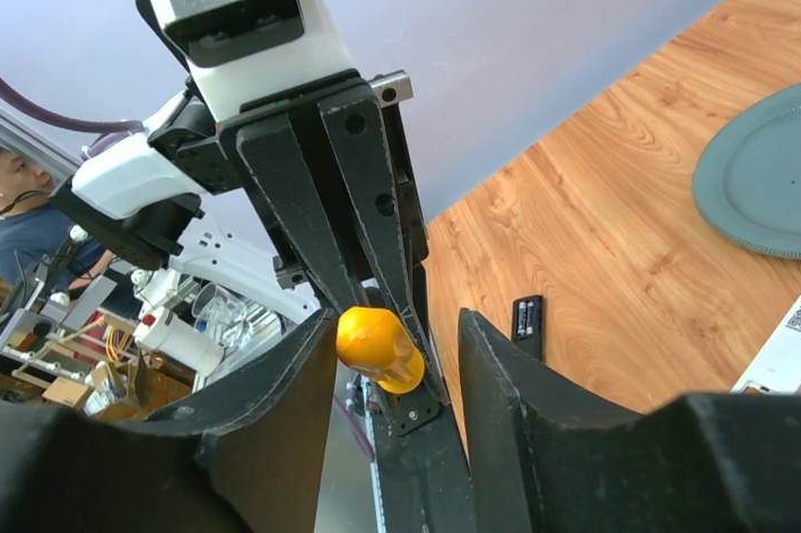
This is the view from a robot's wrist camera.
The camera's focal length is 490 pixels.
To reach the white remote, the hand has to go right.
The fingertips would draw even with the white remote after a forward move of 0.102 meters.
